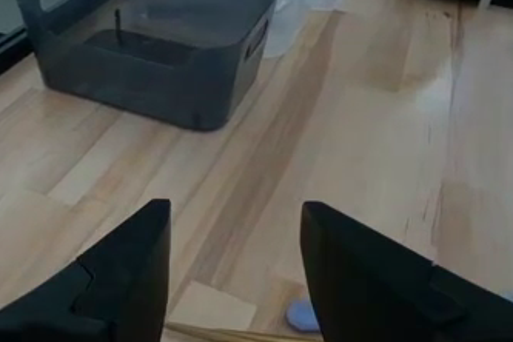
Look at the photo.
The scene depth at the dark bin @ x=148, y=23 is 51.9 cm.
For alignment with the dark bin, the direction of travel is left.
